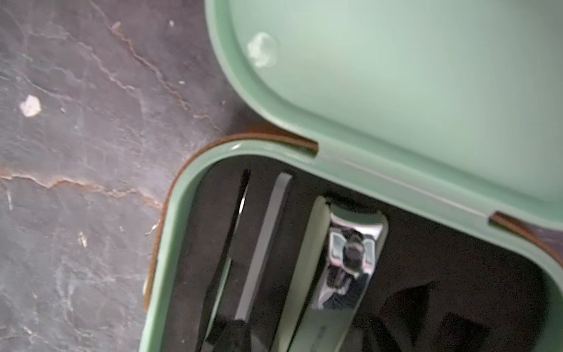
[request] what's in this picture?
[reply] an open mint-green case holding a nail clipper and some slim tools in a dark lining, sitting on a grey marbled surface.
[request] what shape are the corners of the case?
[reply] they're rounded.
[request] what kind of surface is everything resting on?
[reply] it's a grey, stone-look surface with pale and brownish veins.
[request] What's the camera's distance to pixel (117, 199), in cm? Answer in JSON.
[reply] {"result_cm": 12.1}
